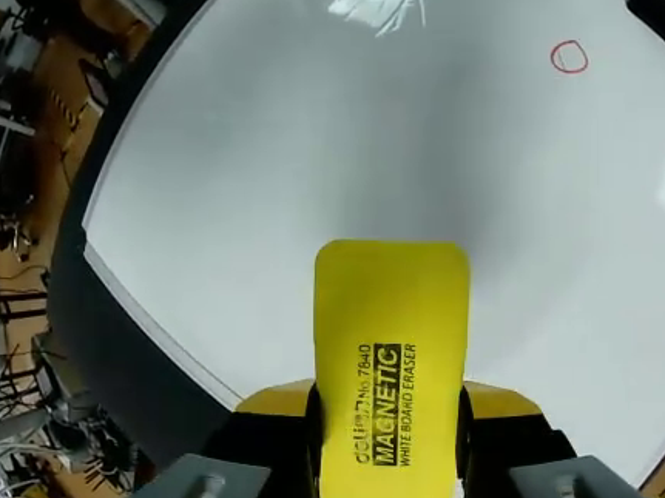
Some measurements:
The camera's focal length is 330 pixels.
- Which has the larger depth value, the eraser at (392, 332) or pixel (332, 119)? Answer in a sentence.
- That would be pixel (332, 119).
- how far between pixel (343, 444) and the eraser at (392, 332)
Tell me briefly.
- Around 40 millimeters, point to point.
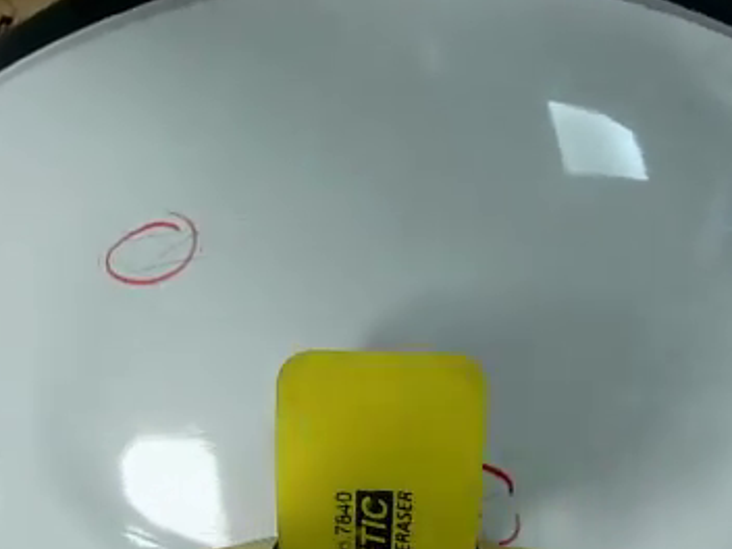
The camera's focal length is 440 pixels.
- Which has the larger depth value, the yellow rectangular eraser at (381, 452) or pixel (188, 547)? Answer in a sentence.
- That would be pixel (188, 547).
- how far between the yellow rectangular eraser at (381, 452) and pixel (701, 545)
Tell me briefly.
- Around 170 millimeters, point to point.
